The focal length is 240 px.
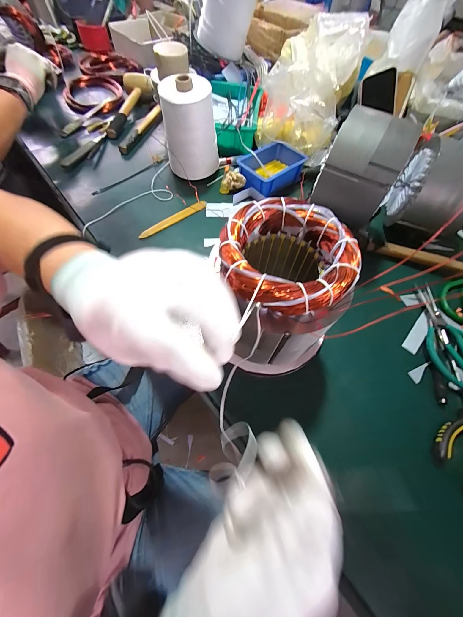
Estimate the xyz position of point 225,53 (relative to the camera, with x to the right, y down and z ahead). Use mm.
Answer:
(-17, -731, 681)

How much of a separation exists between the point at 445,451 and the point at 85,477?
16.79 inches

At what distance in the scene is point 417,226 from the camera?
17.87 inches

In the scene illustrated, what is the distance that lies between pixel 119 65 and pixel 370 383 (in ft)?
3.965

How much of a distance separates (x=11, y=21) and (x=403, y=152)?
1.033m

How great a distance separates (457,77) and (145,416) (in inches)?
49.29

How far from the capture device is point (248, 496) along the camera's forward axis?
0.176 m

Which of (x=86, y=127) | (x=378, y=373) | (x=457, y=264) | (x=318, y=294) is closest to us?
(x=318, y=294)

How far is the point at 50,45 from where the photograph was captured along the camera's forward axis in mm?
865

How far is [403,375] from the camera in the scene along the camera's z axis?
1.185 ft

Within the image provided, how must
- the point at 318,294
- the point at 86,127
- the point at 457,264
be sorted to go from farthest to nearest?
the point at 86,127 → the point at 457,264 → the point at 318,294

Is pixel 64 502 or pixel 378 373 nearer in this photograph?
pixel 64 502

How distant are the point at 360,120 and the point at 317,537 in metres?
0.470

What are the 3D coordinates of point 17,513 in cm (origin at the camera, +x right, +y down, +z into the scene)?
(-15.7, 15.1, 17.5)

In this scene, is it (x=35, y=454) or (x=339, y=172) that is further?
(x=339, y=172)

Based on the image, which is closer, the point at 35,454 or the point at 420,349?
the point at 35,454

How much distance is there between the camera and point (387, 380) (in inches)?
13.96

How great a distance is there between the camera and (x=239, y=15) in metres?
0.611

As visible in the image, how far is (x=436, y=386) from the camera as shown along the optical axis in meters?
0.349

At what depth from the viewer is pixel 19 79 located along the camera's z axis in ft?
1.708

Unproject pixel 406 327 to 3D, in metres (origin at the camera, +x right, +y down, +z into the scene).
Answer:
(0.297, 0.031, 0.402)

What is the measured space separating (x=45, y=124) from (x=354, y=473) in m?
1.126

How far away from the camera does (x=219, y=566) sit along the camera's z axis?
0.167 metres
